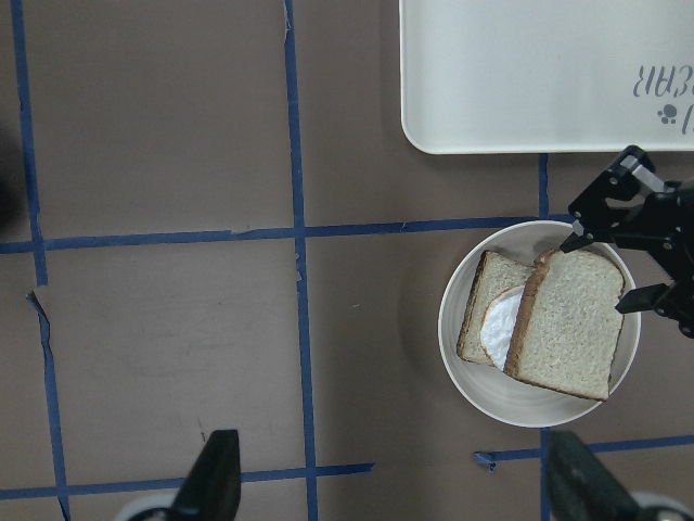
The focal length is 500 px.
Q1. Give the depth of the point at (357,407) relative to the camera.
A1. Approximately 49.6 cm.

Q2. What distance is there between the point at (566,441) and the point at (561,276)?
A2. About 35.5 cm apart.

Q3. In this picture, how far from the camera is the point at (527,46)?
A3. The camera is 47.7 cm from the point at (527,46).

